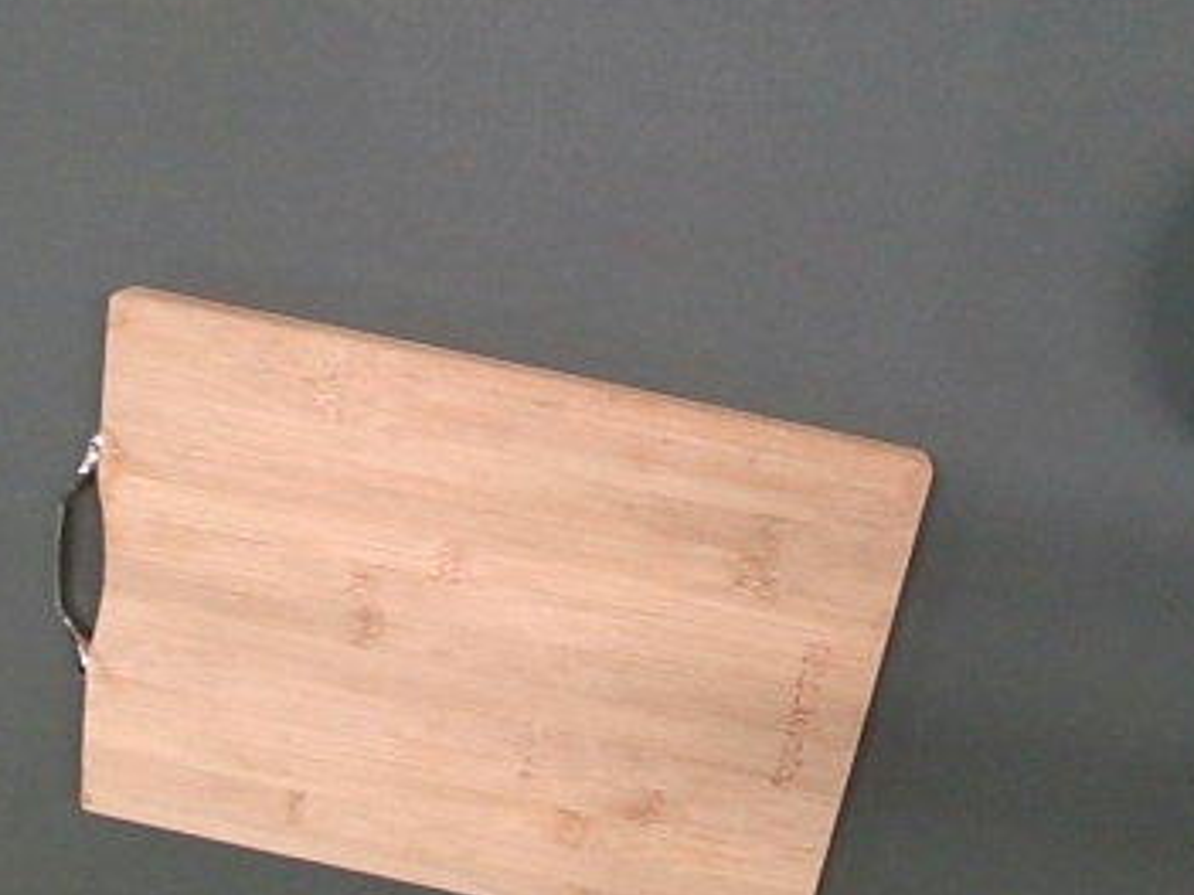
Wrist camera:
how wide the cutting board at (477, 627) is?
approximately 32.4 cm
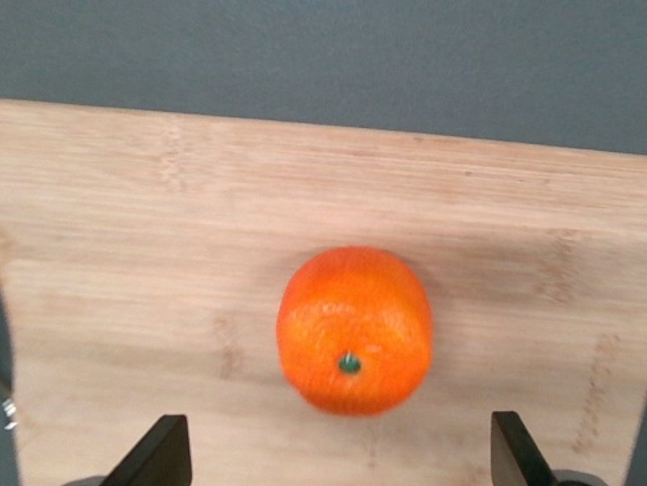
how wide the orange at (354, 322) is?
approximately 6.2 cm
